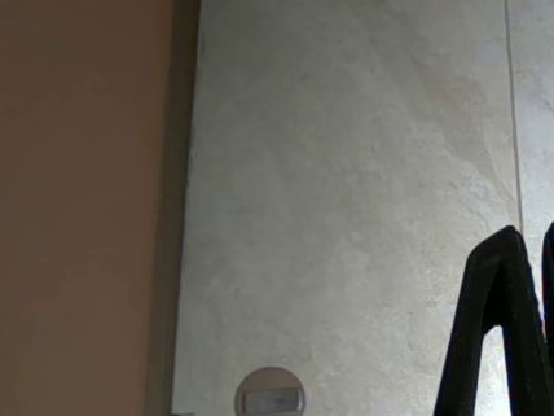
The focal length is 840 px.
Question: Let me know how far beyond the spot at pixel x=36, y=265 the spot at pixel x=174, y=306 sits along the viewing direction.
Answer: Along the optical axis, the spot at pixel x=174, y=306 lies beyond the spot at pixel x=36, y=265 by 24.0 cm.

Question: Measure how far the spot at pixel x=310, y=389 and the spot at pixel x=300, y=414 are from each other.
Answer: Taking depth into account, the spot at pixel x=310, y=389 and the spot at pixel x=300, y=414 are 2.2 cm apart.

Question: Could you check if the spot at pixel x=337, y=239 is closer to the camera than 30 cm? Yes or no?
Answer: no

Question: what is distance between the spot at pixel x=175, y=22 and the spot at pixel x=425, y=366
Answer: Between the spot at pixel x=175, y=22 and the spot at pixel x=425, y=366, the distance is 37.2 cm.

